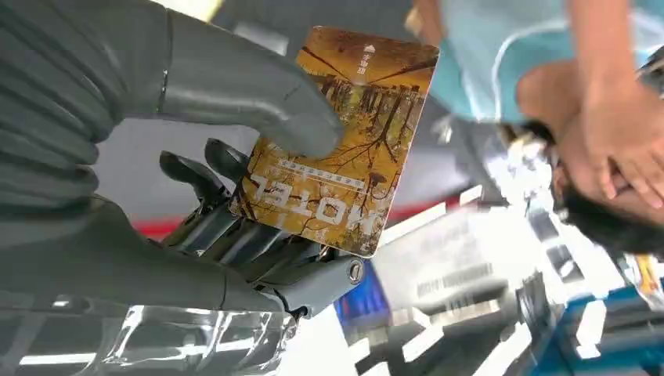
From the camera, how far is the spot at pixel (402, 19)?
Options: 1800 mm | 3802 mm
1800 mm
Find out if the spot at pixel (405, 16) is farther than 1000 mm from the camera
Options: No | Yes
Yes
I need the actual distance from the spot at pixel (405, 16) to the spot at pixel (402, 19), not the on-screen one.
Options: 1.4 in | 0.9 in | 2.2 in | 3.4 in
0.9 in
